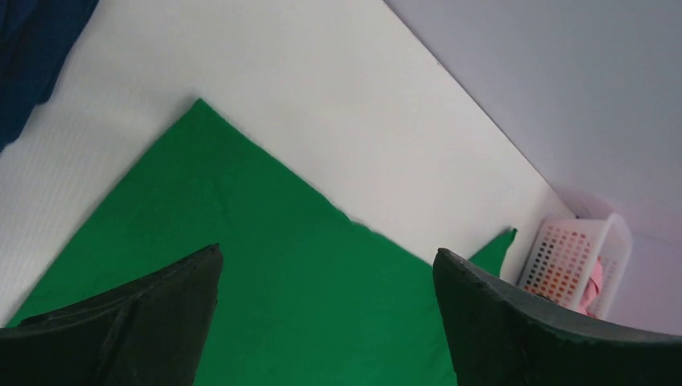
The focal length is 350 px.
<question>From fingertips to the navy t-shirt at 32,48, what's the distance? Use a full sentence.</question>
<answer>From the fingertips, the distance to the navy t-shirt at 32,48 comes to 156 millimetres.</answer>
